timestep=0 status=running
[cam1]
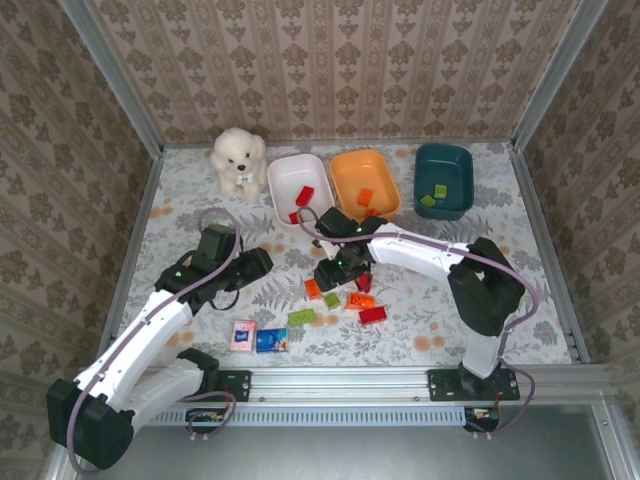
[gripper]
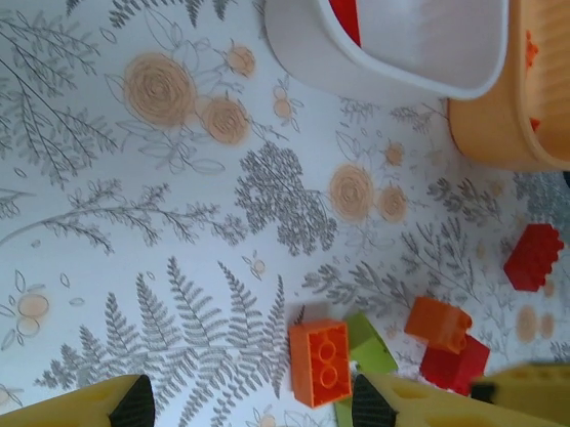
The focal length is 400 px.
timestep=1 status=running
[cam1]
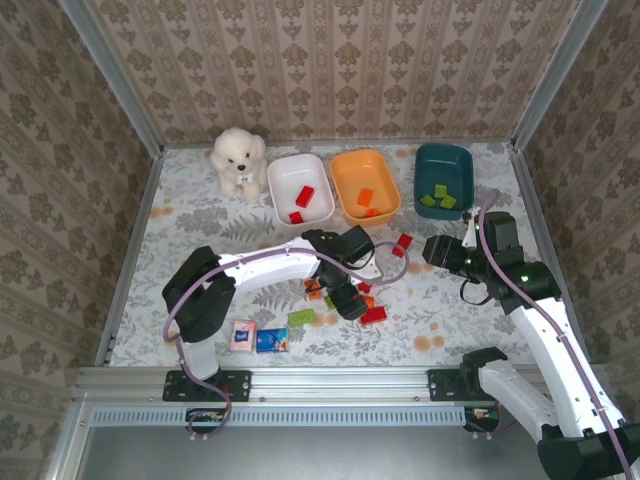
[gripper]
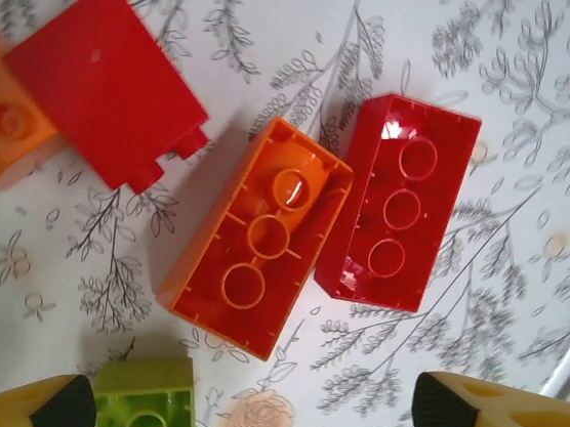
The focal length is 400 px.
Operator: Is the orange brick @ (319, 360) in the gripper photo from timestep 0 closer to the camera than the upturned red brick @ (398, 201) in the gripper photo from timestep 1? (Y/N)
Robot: N.
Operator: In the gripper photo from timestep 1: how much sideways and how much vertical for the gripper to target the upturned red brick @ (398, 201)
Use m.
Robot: 0.046 m right / 0.030 m up.
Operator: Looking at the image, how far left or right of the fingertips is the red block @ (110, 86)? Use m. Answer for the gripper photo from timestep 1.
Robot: 0.034 m left.
